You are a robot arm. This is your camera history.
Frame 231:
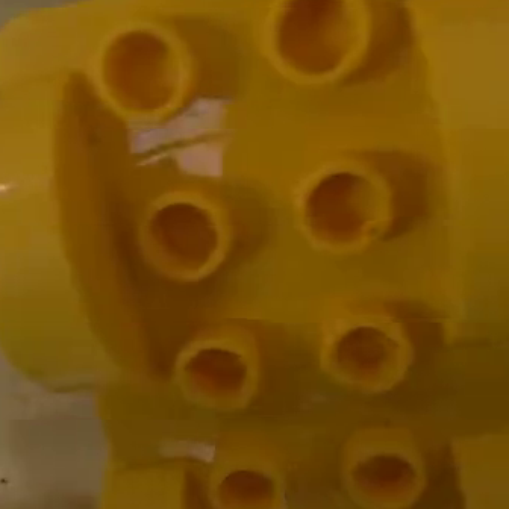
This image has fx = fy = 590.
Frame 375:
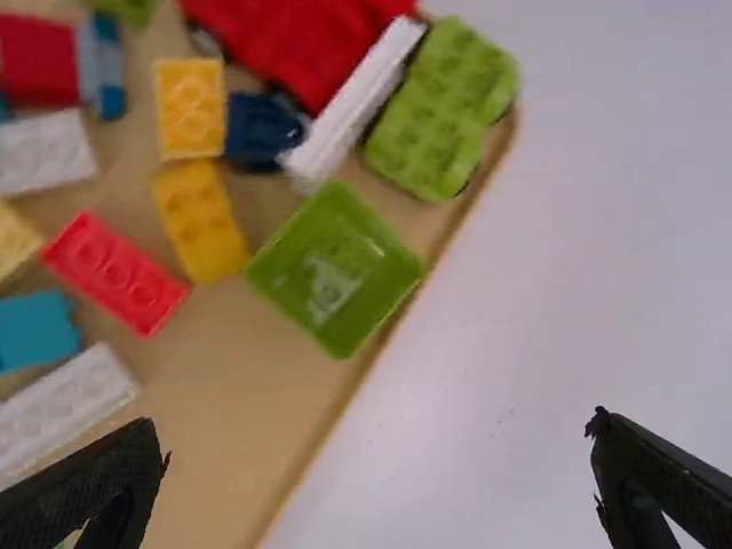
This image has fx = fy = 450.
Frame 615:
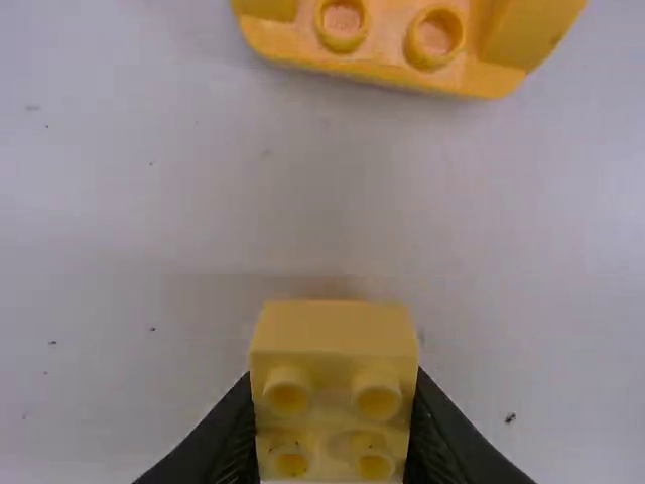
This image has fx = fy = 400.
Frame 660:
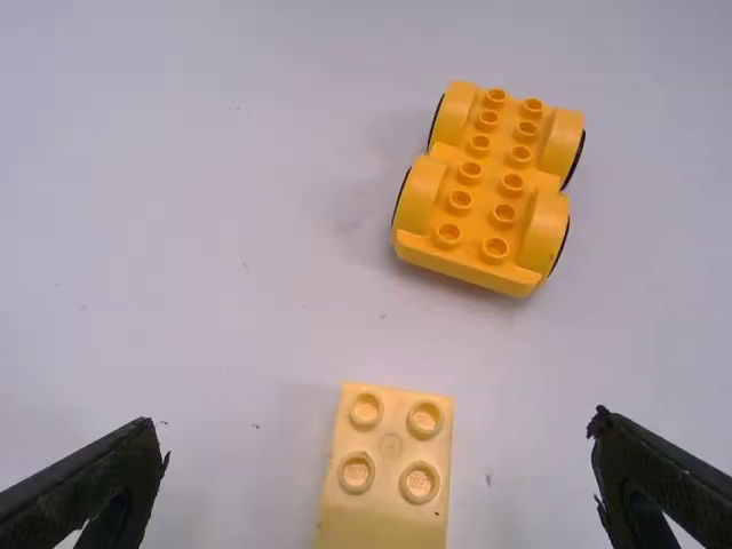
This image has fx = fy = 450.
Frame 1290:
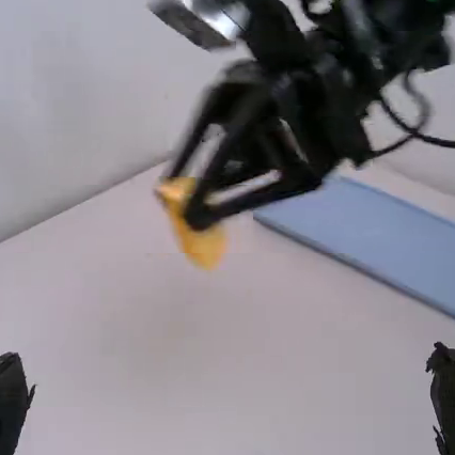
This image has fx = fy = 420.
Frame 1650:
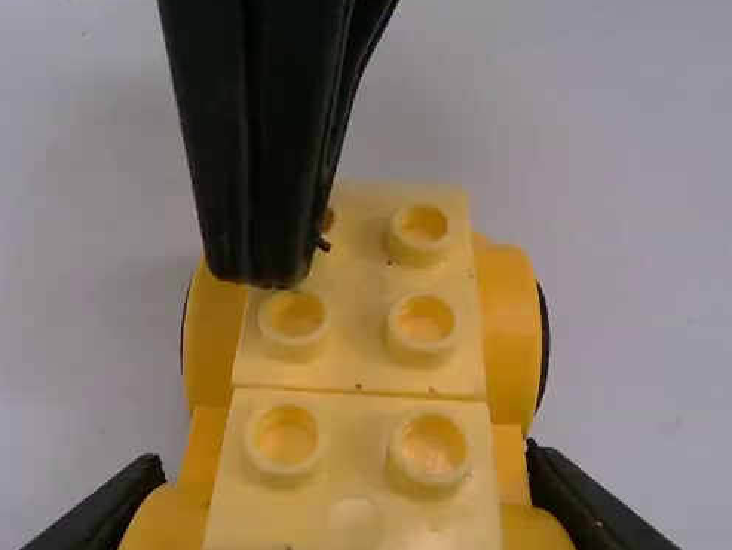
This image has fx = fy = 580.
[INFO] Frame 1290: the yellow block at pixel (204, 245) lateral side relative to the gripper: Left
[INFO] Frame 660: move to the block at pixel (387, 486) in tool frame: Right by 0.002 m, down by 0.022 m, forward by 0.006 m
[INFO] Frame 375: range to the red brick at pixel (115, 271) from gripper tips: 0.187 m
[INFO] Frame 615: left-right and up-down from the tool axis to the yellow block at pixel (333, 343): Left by 0.000 m, up by 0.022 m
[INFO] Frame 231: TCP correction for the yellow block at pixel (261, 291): Right by 0.002 m, up by 0.045 m
